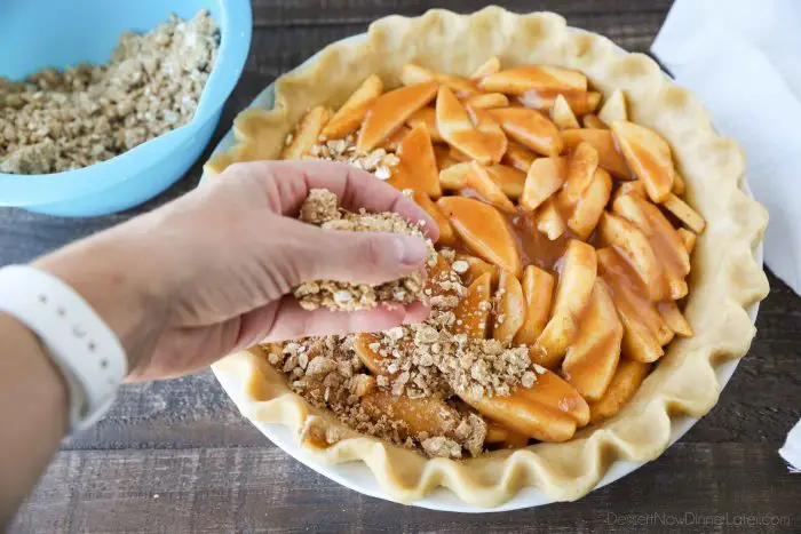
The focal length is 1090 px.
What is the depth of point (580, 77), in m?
0.61
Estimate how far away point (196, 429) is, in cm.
58.0
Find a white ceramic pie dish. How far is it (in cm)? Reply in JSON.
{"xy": [444, 496], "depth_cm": 50.4}
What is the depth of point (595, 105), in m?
0.62
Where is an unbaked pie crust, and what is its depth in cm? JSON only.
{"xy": [710, 258], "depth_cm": 56.8}
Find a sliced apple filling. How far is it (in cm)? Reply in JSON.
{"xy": [506, 256], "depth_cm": 55.5}
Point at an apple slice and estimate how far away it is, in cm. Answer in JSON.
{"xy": [568, 302], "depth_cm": 53.8}
